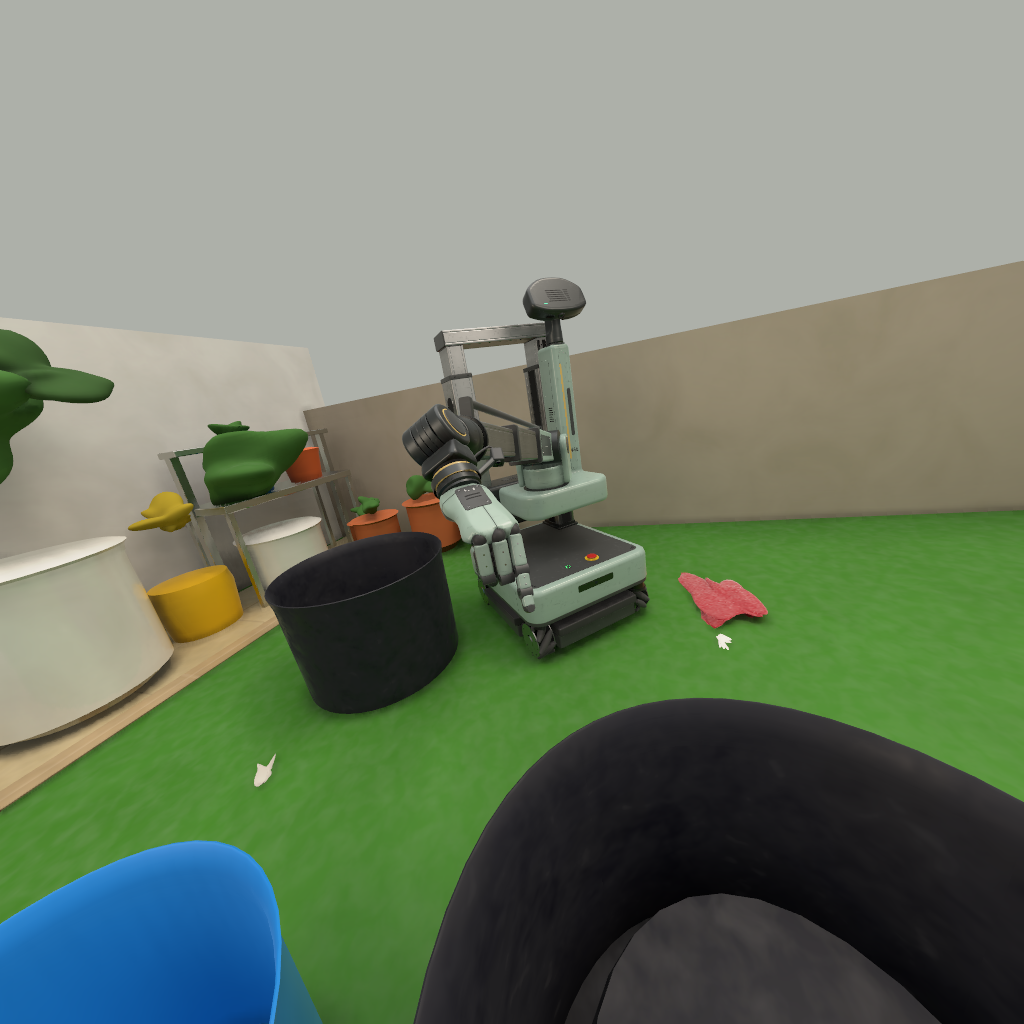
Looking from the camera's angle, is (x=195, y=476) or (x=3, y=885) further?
(x=195, y=476)

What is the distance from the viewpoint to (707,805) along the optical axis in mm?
512

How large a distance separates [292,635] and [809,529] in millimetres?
2189

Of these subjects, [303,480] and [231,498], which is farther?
[303,480]

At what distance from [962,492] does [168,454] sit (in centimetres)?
366.0

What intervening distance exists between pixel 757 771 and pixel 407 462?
240.7 centimetres

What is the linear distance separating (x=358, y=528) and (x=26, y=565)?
1166mm

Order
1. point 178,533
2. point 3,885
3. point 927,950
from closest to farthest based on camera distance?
point 927,950 → point 3,885 → point 178,533

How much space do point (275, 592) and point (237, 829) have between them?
1.946 feet

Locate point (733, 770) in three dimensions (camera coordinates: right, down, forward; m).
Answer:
(0.296, 0.345, 0.486)

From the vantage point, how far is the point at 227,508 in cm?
174.9

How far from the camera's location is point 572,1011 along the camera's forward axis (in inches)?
19.45

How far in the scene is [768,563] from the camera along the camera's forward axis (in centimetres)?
151.7

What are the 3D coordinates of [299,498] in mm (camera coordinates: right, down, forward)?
(-1525, -97, 2614)

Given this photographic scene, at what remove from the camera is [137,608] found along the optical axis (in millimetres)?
1382

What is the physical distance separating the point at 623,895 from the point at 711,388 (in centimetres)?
193.1

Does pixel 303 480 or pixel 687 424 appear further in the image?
pixel 303 480

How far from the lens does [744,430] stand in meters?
1.831

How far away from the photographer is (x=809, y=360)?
1.662 meters

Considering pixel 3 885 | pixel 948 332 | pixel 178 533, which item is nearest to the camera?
pixel 3 885

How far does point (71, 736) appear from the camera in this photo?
119.4cm

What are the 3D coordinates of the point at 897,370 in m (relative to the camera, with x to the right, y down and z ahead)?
(1.671, -0.613, 1.578)

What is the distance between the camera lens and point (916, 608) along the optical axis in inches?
44.40
